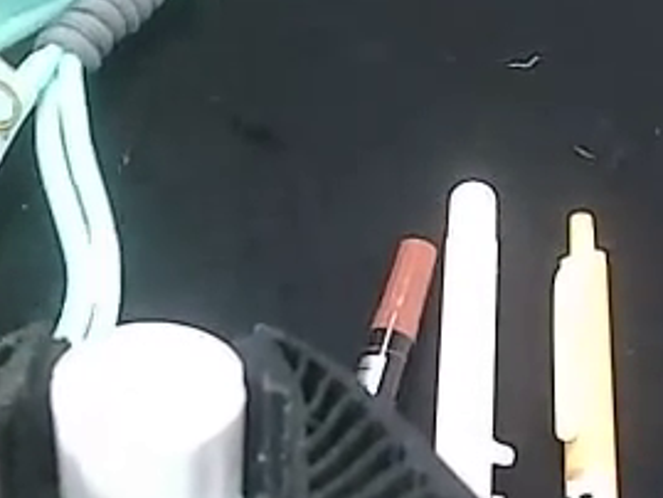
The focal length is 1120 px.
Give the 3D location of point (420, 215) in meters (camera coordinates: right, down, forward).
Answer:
(0.022, -0.008, 0.282)

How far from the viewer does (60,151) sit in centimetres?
26.2

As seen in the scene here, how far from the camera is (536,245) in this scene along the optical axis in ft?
0.932

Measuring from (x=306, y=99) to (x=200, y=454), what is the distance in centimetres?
18.5

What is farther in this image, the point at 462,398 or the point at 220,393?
the point at 462,398

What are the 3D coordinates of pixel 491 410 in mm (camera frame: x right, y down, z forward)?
(36, 37, 261)

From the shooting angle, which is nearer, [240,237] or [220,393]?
[220,393]

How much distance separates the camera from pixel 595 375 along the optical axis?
26.5 centimetres

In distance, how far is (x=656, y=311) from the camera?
28.2 centimetres

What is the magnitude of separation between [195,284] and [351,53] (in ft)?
0.273

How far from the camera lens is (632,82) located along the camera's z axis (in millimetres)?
315

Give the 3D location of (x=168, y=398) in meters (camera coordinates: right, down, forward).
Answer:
(-0.017, 0.016, 0.119)

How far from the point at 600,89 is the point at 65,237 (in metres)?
0.152

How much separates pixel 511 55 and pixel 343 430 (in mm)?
214

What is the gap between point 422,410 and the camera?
257 mm

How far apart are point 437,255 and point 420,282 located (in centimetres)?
1.3

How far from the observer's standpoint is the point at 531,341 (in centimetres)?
27.1

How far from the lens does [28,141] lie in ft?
0.881

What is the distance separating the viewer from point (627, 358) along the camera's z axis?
0.274m
